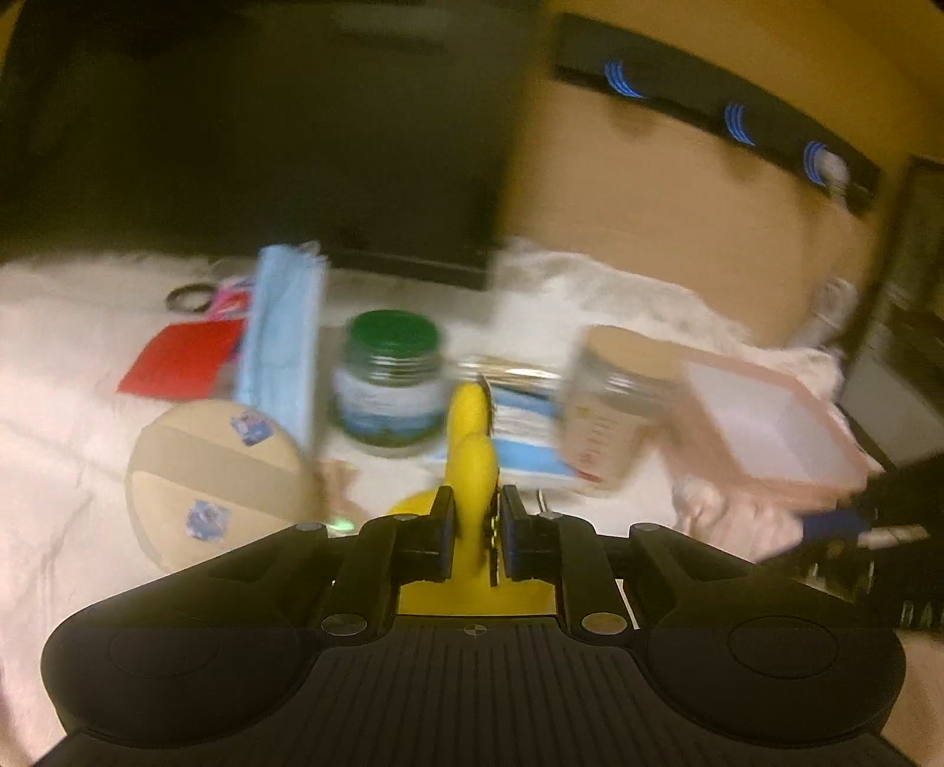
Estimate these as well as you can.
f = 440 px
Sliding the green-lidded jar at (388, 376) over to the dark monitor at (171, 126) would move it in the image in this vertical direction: up.
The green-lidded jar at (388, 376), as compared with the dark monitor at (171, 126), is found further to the right in the image.
